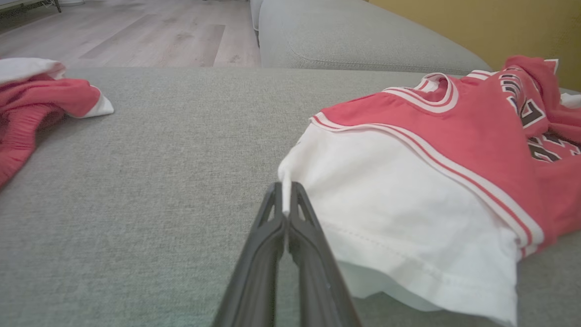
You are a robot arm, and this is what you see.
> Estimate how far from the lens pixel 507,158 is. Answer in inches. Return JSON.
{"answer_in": 5.9}
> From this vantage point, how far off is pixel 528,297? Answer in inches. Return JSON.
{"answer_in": 4.8}
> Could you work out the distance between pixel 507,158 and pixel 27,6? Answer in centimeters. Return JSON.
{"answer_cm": 334.9}
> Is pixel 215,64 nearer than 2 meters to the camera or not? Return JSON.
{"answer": true}
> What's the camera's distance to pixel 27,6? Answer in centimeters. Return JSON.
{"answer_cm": 196.2}
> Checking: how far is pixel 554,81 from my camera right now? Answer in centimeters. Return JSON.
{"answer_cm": 23.3}
